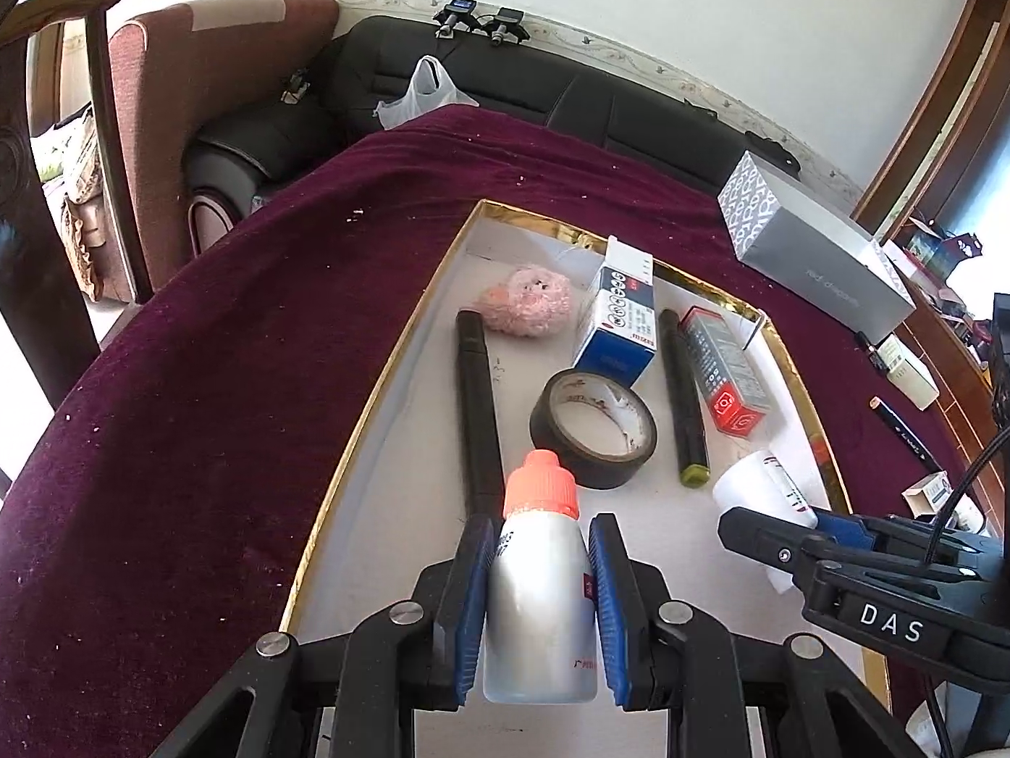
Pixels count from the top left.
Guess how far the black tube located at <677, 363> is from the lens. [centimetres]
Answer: Around 25.9 cm
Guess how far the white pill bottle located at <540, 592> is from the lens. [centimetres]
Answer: Around 9.4 cm
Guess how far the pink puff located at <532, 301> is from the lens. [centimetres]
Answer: Around 22.0 cm
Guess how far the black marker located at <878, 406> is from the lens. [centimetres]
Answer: Around 37.5 cm
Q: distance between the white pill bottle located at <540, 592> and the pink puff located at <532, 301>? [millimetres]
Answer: Around 160 mm
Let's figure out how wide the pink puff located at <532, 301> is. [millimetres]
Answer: Around 48 mm
